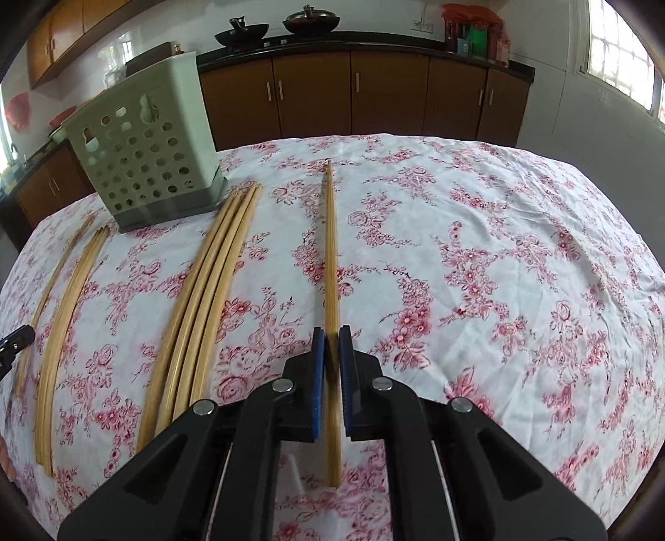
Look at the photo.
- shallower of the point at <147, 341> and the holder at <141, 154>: the point at <147, 341>
